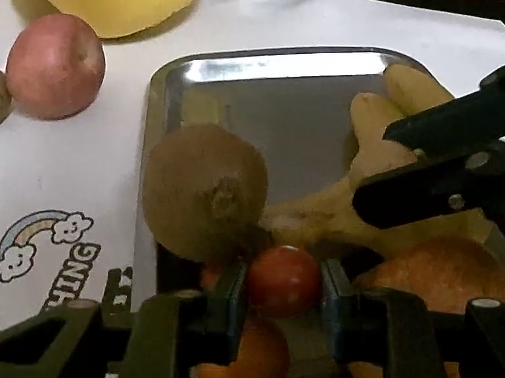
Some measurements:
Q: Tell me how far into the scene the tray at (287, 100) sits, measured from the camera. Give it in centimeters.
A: Estimated at 34.4 cm.
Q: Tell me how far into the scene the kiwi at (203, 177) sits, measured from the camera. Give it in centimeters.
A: Estimated at 18.1 cm.
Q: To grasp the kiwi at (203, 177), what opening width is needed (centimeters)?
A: Looks like 5.0 cm.
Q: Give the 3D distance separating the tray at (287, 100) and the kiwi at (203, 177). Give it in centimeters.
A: Around 17.3 cm.
